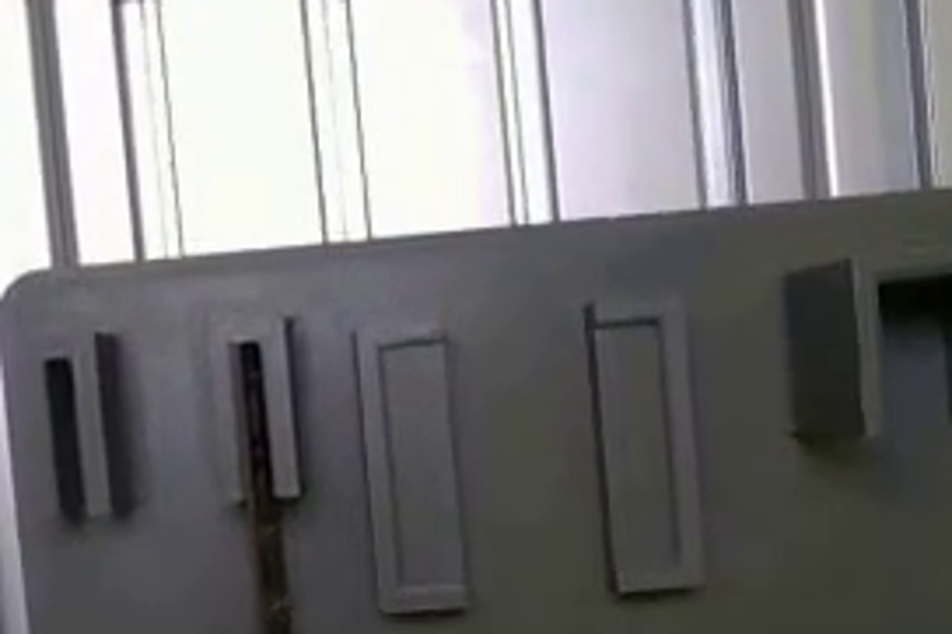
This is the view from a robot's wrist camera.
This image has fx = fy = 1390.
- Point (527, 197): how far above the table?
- 0.000 metres
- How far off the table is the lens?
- 0.290 metres
